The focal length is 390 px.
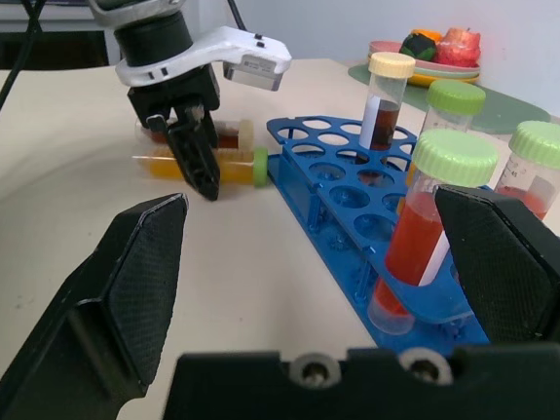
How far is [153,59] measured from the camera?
25.4 cm

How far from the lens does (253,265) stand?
0.259 metres

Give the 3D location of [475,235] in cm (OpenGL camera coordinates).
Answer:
(4.2, -0.5, -8.3)

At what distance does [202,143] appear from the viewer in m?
0.274

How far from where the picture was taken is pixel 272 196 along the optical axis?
332 millimetres

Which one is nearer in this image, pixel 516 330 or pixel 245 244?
pixel 516 330

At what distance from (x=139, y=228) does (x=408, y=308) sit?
0.489 ft

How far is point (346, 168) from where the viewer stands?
11.53 inches

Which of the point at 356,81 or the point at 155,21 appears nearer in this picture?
the point at 155,21

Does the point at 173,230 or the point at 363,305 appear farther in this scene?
the point at 363,305

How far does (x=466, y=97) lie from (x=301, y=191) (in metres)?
0.128

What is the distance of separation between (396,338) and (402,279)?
41 mm

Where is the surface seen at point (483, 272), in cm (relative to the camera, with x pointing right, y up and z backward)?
(4.2, -1.3, -8.1)

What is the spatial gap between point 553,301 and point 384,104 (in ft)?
0.867

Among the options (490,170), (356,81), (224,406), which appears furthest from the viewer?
(356,81)

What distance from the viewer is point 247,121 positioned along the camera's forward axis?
38.3 cm

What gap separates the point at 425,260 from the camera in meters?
0.188

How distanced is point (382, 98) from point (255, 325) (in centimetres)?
19.7

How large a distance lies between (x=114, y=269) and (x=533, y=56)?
2.335 ft

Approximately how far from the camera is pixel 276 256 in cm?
26.9

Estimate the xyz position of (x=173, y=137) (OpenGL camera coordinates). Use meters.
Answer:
(-0.074, 0.051, -0.268)

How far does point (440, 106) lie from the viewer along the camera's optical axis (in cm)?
23.5

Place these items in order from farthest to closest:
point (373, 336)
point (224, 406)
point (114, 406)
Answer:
point (373, 336) > point (114, 406) > point (224, 406)
